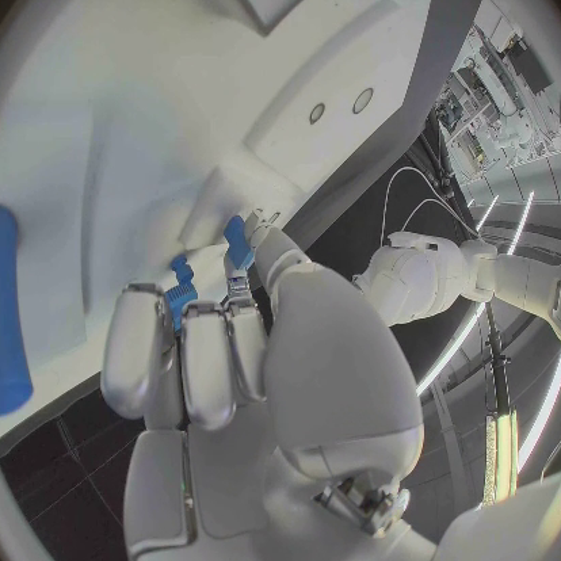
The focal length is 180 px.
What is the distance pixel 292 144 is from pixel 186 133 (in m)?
0.069

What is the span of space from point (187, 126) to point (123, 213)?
42 mm

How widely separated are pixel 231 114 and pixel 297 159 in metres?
0.068

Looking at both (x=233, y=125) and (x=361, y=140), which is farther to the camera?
(x=361, y=140)

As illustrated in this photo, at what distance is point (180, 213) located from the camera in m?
0.096

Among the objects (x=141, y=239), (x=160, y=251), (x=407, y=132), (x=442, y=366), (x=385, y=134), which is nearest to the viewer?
(x=141, y=239)

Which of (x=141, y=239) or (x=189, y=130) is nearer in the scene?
(x=189, y=130)

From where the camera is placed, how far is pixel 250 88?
0.064m

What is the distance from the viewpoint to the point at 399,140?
300 millimetres

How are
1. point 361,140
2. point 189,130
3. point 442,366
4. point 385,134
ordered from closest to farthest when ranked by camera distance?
point 189,130 < point 361,140 < point 385,134 < point 442,366

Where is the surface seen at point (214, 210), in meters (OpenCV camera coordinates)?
(-0.042, -0.036, 0.110)

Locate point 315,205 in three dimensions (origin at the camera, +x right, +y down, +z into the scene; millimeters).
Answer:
(58, -101, 294)

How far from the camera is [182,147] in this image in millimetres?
65

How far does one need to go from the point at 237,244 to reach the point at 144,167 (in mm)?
73

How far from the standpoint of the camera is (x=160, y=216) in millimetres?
85

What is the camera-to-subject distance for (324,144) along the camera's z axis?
0.135 metres

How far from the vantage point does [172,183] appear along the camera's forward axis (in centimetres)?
7.6

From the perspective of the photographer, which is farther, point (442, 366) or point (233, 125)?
point (442, 366)

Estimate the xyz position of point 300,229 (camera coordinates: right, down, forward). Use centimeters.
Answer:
(3.9, -8.1, 35.7)

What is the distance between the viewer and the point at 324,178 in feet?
0.663

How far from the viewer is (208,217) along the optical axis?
11.0 centimetres

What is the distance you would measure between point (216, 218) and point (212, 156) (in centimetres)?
4.0
